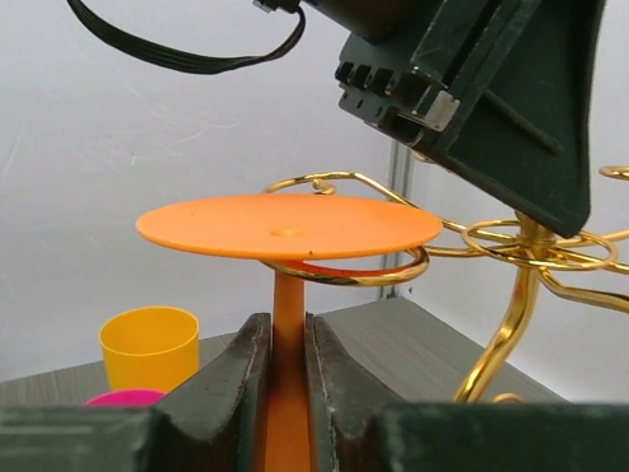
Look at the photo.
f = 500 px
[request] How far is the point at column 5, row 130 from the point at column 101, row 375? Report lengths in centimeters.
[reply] approx. 32.2 centimeters
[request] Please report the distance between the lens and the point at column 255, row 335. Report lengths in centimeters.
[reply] approx. 12.3 centimeters
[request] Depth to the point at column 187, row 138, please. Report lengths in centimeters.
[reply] approx. 68.7 centimeters
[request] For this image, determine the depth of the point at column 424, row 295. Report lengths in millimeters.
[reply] approx. 874 millimeters
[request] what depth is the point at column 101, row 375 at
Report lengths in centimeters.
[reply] approx. 62.3 centimeters
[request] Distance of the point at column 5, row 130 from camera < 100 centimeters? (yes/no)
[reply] yes
